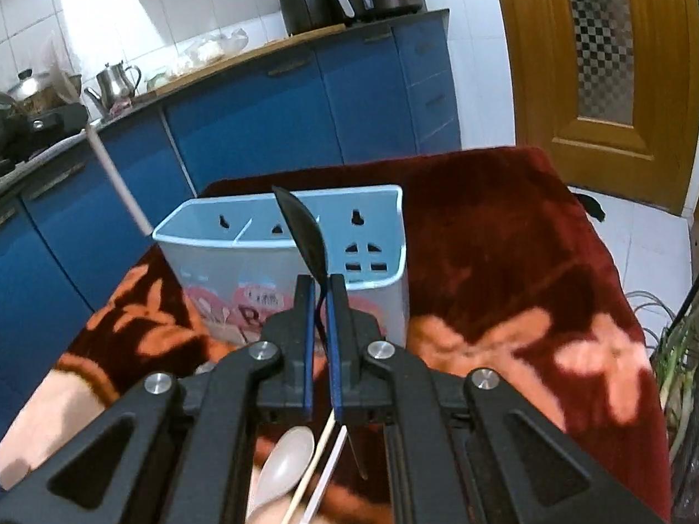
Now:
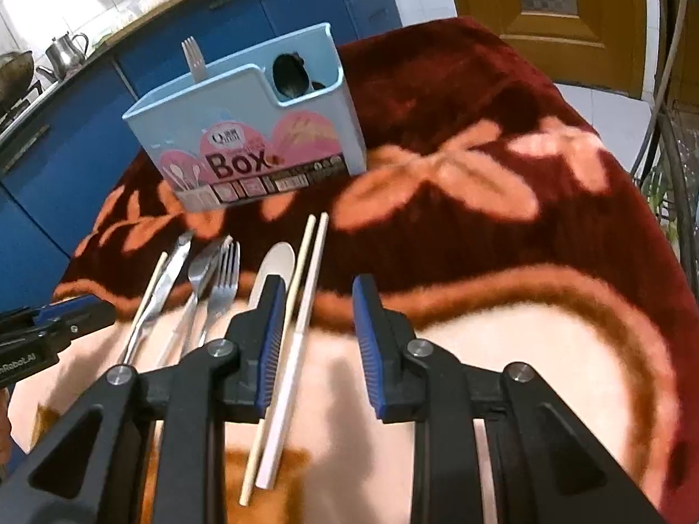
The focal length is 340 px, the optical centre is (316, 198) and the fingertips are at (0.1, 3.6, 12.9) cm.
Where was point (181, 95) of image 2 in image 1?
[221, 247]
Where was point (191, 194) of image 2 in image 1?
[216, 326]
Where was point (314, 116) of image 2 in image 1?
[366, 301]
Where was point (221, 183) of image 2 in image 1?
[250, 329]
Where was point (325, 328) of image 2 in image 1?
[331, 518]
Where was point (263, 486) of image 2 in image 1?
out of view
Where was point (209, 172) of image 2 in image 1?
[239, 318]
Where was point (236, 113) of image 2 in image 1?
[280, 281]
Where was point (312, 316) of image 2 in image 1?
[320, 506]
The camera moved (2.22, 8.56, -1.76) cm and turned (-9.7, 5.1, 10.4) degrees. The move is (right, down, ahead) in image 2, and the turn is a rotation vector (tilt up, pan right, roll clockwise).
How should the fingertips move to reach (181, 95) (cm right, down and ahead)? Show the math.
Match in image 1: (221, 247)
Lens distortion: too large to triangulate
Depth by eye ≈ 23.1 cm
Right of the camera ≈ -10.1 cm
Down from the camera ≈ -7.7 cm
From the fingertips = (right, down, depth) - fingertips = (-10.1, -7.7, 23.1) - (0.1, 3.6, 12.9) = (-10.2, -11.3, 10.2) cm
Would the fingertips close on that exact spot? no
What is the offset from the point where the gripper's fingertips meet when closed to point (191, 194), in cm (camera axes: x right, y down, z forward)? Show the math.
Match in image 1: (216, 326)
Lens distortion: too large to triangulate
Depth by eye ≈ 30.4 cm
Right of the camera ≈ -11.8 cm
Down from the camera ≈ -0.4 cm
From the fingertips = (right, down, depth) - fingertips = (-11.8, -0.4, 30.4) - (0.1, 3.6, 12.9) = (-11.9, -4.0, 17.5) cm
Would the fingertips close on that exact spot? no
